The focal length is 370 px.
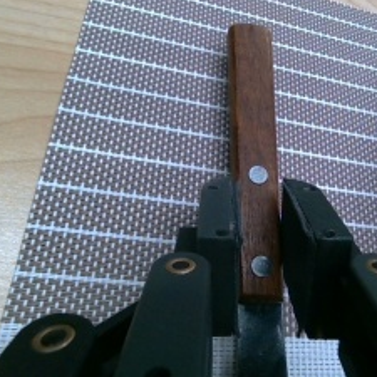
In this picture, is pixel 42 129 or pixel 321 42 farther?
pixel 321 42

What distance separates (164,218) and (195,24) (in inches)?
3.35

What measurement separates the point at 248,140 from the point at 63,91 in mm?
67

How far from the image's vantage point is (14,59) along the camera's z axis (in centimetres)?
12.8

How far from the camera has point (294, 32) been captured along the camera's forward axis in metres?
0.160

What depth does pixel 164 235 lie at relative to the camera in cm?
11.3

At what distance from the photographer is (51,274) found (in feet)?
0.340

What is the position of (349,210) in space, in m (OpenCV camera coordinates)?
(0.059, 0.008, 0.128)

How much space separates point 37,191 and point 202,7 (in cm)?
10.2

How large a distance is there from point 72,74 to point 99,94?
0.012 m

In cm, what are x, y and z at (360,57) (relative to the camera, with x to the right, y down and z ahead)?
(8.1, -6.1, 16.2)

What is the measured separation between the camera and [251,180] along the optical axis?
0.097 metres

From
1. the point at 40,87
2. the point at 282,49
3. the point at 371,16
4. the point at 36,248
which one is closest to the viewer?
the point at 36,248

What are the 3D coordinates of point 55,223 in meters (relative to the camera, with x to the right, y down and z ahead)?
(-0.038, 0.010, 0.109)

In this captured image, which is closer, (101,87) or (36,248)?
(36,248)

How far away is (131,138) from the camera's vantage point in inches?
4.89

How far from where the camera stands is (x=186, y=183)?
0.397 ft

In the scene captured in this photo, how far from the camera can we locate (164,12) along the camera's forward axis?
14.9 cm

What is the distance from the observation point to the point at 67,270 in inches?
4.13

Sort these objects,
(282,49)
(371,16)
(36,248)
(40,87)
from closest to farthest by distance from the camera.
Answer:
1. (36,248)
2. (40,87)
3. (282,49)
4. (371,16)

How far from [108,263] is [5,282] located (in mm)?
26

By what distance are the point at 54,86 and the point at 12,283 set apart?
0.065 meters
